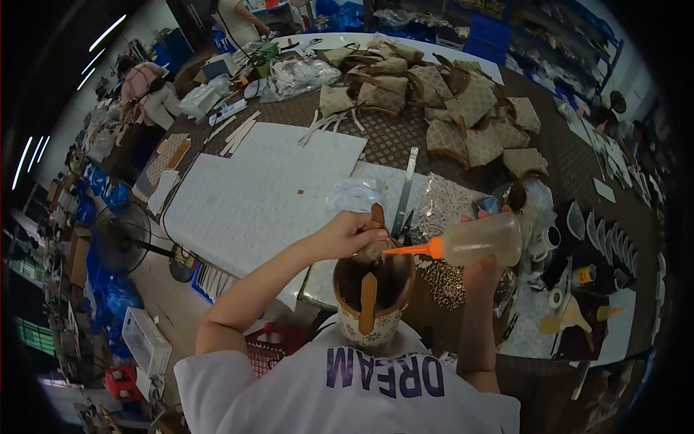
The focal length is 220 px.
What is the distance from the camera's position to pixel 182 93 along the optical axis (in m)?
1.809

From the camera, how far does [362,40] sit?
46.23 inches

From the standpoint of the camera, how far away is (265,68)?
1120mm

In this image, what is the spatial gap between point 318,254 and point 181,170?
3.747 feet

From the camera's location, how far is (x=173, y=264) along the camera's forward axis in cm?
165.3

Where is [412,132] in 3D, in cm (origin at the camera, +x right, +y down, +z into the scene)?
(30.4, -39.8, 87.1)

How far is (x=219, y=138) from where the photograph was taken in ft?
3.335

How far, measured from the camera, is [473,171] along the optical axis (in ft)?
2.505

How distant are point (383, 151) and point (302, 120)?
41.2cm

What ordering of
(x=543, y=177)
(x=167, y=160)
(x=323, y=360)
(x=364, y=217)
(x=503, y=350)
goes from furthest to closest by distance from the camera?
(x=167, y=160) > (x=543, y=177) > (x=503, y=350) > (x=364, y=217) > (x=323, y=360)

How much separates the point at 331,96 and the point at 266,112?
37.8 cm

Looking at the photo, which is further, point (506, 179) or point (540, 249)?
point (506, 179)

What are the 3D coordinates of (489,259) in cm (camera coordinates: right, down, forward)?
(17.6, 4.2, 22.1)

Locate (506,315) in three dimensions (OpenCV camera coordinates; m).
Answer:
(0.574, 0.317, 0.569)

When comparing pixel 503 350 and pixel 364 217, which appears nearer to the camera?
pixel 364 217

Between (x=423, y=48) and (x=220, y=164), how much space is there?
153.1cm

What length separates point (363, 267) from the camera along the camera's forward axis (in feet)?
1.320

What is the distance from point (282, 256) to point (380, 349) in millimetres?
211

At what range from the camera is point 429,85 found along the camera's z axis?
77.4 centimetres

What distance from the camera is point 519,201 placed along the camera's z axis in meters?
0.621

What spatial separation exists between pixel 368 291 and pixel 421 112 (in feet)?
3.057

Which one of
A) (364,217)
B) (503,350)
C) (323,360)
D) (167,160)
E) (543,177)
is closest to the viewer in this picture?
(323,360)

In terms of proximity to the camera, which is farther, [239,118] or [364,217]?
[239,118]
